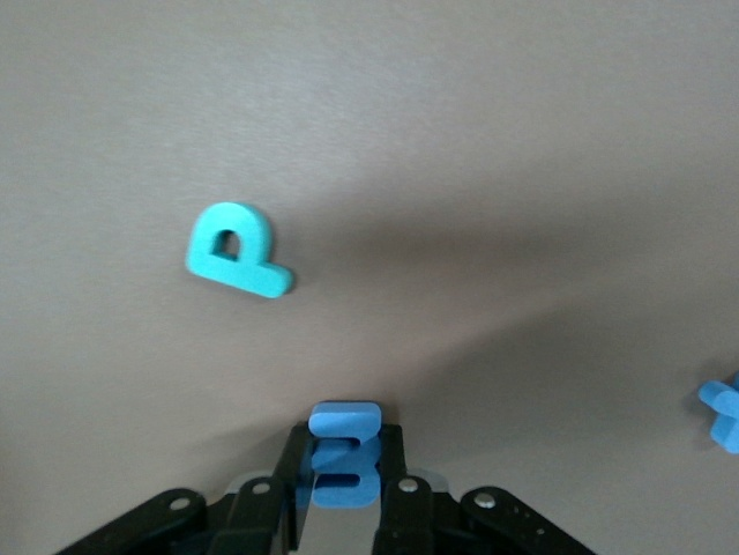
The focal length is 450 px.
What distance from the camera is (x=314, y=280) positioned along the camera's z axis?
14.8cm

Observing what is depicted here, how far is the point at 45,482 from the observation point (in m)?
0.165

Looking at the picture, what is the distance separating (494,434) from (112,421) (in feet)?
0.449

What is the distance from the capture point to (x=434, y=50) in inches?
5.26

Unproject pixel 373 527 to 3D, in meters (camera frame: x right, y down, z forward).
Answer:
(0.000, 0.092, 0.167)

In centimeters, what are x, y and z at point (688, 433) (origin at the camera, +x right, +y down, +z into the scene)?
(11.3, 5.4, 15.9)

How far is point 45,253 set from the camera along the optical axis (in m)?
0.147

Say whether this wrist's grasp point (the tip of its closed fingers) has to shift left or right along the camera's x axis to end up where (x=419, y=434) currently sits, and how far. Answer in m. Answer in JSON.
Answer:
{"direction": "right", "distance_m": 0.027}

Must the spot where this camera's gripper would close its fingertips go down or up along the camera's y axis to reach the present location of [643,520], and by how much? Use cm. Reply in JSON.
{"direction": "down", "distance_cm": 2.7}

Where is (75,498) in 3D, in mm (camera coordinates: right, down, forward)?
(-111, 81, 166)

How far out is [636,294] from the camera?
14.8 cm

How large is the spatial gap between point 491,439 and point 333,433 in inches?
2.22

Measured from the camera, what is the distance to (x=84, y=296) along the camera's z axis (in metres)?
0.150

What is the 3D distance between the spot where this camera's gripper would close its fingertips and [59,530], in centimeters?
11.3

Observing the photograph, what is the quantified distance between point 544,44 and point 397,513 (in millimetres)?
136

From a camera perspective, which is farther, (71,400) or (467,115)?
(71,400)

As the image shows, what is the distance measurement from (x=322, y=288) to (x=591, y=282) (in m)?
0.089

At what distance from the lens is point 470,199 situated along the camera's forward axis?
0.142m

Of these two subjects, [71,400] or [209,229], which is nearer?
[209,229]

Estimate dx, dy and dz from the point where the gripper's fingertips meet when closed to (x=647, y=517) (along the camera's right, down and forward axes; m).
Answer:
(0.113, 0.025, 0.001)

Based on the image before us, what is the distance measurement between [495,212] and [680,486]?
4.86 inches

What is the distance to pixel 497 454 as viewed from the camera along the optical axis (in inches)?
6.32

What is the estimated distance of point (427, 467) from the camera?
0.162m

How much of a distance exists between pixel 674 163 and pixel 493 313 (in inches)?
2.89

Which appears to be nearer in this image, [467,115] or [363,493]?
[467,115]
